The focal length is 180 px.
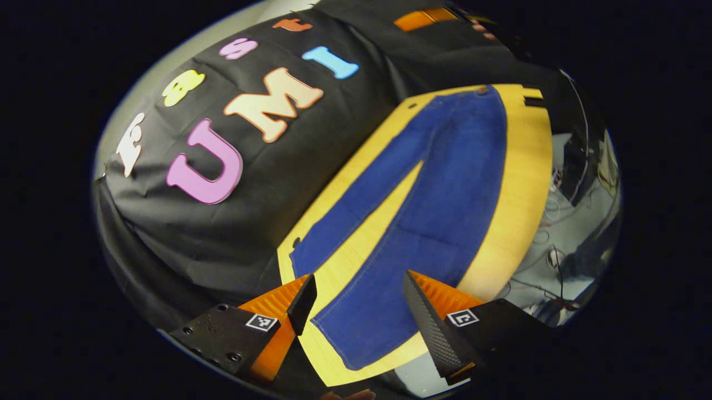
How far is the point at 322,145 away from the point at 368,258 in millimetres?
563

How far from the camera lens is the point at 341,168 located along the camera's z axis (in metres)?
0.78

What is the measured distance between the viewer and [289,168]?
2.166 ft

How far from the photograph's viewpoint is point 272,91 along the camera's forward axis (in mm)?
523

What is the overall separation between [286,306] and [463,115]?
59.0 cm

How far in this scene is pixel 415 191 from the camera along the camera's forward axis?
1.224 feet

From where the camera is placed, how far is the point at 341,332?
0.828 feet

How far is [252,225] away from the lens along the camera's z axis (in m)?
0.65

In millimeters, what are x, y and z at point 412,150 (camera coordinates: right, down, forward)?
(166, -178, 481)

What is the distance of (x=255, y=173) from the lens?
1.940 ft

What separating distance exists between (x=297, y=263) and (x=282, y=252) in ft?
0.68

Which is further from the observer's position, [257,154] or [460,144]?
[257,154]

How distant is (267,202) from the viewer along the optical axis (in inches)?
25.96

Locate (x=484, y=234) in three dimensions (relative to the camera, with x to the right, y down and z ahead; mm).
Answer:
(187, 50, 205)

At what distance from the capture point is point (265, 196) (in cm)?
64.5

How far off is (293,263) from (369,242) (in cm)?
32.7

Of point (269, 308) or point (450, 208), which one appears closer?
point (269, 308)

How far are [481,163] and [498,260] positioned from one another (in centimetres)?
21.2

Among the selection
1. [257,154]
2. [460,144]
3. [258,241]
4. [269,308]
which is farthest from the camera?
[258,241]

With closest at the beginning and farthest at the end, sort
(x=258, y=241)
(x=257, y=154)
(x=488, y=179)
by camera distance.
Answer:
(x=488, y=179), (x=257, y=154), (x=258, y=241)

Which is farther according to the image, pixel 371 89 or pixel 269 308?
pixel 371 89

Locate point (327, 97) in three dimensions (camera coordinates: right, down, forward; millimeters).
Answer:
(-122, -529, 644)

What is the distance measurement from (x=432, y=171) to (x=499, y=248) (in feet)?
0.81
